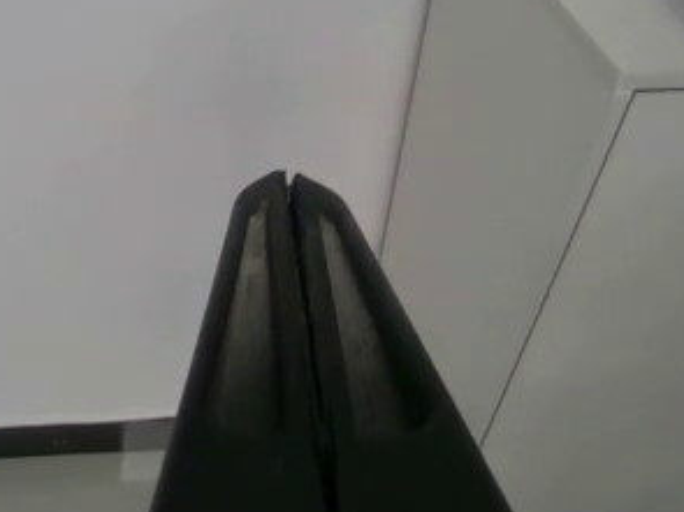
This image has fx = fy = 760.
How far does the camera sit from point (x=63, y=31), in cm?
Point (x=63, y=31) sits about 60.1 cm away.
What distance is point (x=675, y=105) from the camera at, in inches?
Point (x=675, y=105) sits about 15.7 in away.
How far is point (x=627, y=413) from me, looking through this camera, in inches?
23.7 in from the camera.
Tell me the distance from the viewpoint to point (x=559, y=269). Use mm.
Maybe 470 mm.
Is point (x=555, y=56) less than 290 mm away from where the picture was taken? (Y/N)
N
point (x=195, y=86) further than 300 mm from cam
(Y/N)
Y
